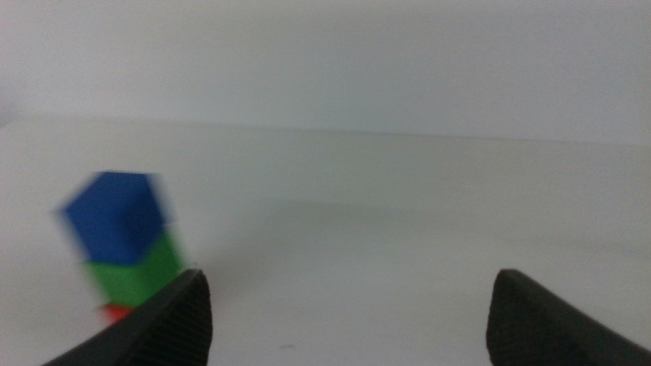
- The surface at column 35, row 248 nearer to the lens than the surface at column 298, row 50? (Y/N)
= Y.
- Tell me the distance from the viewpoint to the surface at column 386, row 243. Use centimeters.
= 47.4
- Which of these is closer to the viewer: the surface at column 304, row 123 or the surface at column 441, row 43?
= surface at column 441, row 43
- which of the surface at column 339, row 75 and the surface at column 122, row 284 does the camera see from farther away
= surface at column 339, row 75
